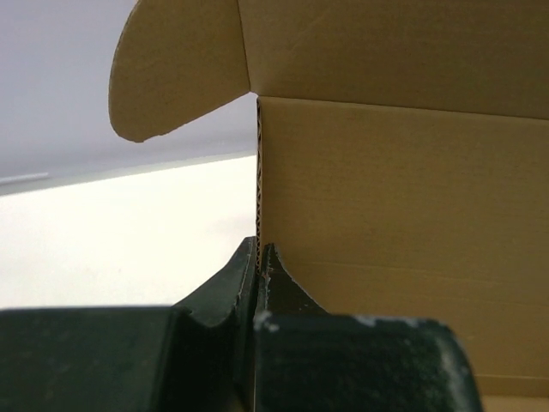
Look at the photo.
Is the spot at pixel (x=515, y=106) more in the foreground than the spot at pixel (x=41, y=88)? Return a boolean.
True
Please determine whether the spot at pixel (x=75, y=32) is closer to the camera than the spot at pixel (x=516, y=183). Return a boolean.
False
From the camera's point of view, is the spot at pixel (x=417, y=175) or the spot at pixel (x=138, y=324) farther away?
The spot at pixel (x=417, y=175)
